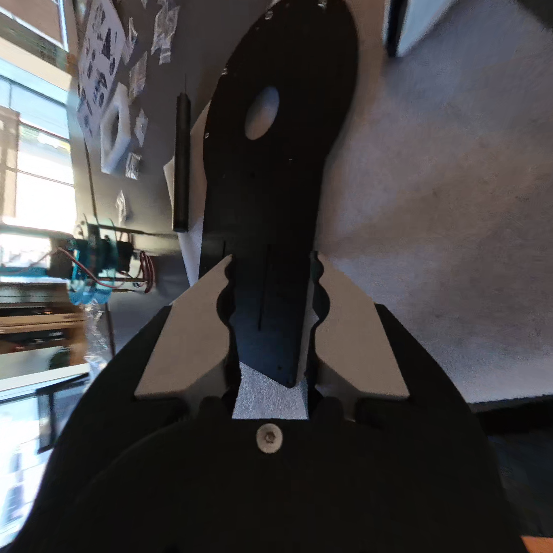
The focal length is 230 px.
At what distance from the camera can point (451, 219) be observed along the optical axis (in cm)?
11.1

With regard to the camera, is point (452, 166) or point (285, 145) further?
point (285, 145)

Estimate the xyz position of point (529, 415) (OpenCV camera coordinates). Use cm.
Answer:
(10.2, 5.6, 9.4)

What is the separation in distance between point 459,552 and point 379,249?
0.115 metres

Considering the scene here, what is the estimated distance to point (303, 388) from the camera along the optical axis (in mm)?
157

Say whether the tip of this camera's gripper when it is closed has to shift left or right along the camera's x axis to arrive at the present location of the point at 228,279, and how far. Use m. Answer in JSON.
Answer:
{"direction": "left", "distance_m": 0.022}

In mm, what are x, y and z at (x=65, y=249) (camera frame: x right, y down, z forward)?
(-253, -33, 278)

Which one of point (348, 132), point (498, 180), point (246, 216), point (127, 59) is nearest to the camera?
point (498, 180)

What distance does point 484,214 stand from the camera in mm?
103

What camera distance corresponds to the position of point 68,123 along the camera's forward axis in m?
0.803

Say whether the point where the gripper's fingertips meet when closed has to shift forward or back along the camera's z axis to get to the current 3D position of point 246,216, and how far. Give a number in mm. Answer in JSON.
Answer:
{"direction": "forward", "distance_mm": 41}

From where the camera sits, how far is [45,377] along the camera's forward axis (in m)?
2.212

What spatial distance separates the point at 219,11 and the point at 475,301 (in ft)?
1.186

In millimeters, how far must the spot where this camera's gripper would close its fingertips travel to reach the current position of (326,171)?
65

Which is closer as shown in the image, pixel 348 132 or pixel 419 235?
pixel 419 235

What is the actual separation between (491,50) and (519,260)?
96mm

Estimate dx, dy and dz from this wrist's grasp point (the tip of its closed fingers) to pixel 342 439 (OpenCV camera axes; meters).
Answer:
(0.015, 0.049, -0.103)

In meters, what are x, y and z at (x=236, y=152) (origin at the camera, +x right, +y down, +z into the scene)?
(-0.035, -0.109, 0.204)

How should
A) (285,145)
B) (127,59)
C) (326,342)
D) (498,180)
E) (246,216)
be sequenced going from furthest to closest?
(127,59), (246,216), (285,145), (498,180), (326,342)

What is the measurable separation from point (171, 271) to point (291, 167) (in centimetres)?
20.4

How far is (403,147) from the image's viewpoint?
12.5cm

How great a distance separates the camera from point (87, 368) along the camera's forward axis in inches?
96.24

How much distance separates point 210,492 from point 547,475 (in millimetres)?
131

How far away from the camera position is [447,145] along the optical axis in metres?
0.113

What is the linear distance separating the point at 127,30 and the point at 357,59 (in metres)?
0.562

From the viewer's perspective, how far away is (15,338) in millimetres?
2877

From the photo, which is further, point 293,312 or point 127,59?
point 127,59
